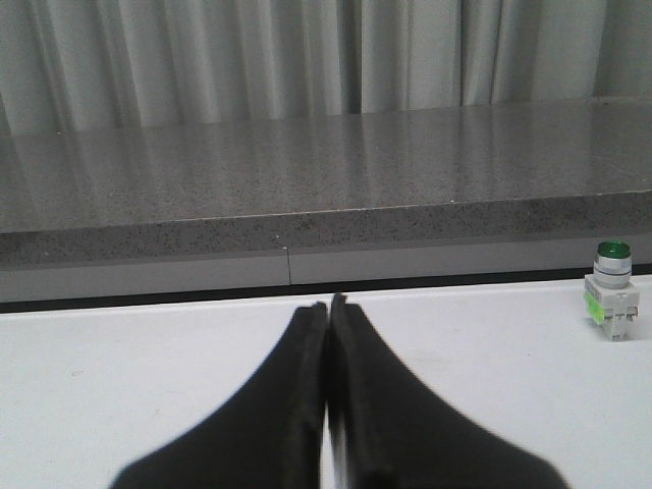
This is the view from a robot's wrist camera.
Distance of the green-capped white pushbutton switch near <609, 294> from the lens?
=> About 41.6 centimetres.
